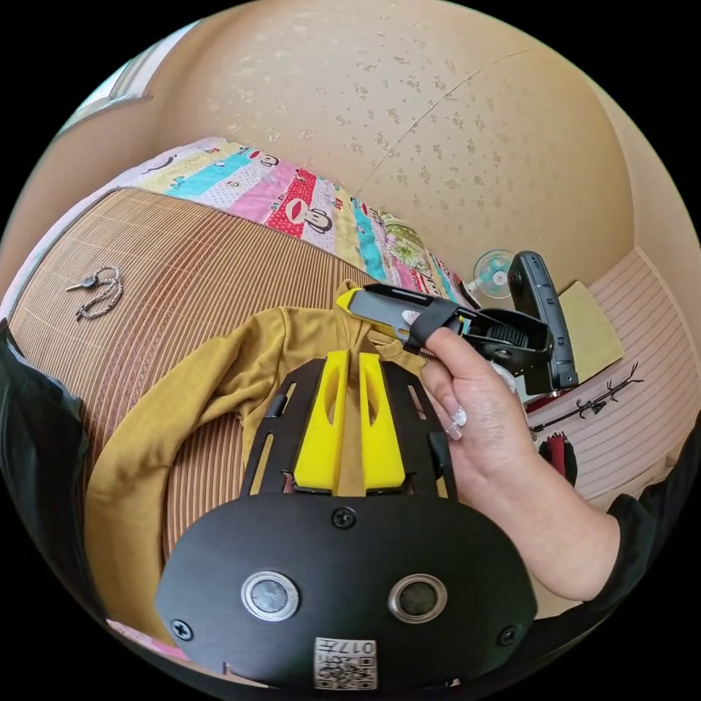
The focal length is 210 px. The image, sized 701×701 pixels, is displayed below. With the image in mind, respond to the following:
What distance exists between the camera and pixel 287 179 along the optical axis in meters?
0.687

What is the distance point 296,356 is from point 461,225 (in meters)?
1.516

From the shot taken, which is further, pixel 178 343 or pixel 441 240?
pixel 441 240

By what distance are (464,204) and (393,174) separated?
52.7 cm

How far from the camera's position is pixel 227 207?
16.13 inches

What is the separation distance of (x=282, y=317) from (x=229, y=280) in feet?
0.454

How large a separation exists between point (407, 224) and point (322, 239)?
2.533ft

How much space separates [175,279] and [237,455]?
1.023 ft

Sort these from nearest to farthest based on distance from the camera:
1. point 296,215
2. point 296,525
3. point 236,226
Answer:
point 296,525 → point 236,226 → point 296,215

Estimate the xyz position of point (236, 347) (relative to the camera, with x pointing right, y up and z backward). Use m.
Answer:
(-0.160, 0.014, -0.257)

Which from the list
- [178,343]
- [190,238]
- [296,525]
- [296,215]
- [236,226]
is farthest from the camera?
[296,215]

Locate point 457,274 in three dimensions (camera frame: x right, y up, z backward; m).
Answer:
(0.876, 0.703, -1.523)

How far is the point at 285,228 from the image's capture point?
502 millimetres

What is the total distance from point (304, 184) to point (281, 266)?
27.40 inches

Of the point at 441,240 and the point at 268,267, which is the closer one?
the point at 268,267

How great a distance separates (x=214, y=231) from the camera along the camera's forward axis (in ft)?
1.158

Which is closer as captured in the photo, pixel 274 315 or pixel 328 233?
pixel 274 315

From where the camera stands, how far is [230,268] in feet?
1.124

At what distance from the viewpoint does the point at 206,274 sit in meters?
0.305

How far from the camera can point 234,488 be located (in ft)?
0.658

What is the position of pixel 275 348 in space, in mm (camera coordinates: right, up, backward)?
(-117, 14, -297)

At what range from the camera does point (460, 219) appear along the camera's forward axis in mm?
1121

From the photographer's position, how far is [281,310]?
33.4 cm
